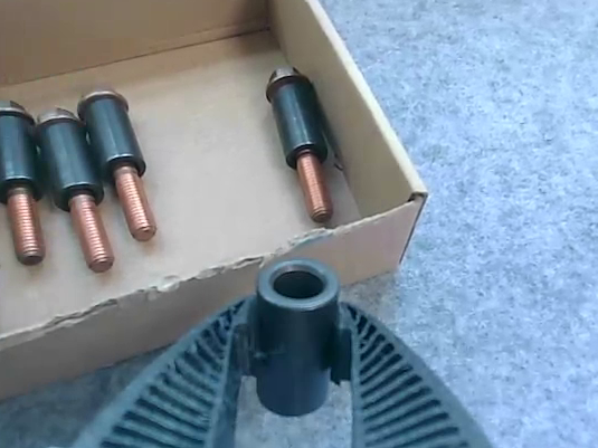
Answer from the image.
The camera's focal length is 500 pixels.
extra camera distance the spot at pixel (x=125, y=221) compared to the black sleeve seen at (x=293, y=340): 9.4 cm
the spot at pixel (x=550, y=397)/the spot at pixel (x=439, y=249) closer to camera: the spot at pixel (x=550, y=397)
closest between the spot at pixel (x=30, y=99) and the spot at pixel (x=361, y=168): the spot at pixel (x=361, y=168)
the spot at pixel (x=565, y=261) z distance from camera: 19.6 cm
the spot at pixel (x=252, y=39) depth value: 26.1 cm
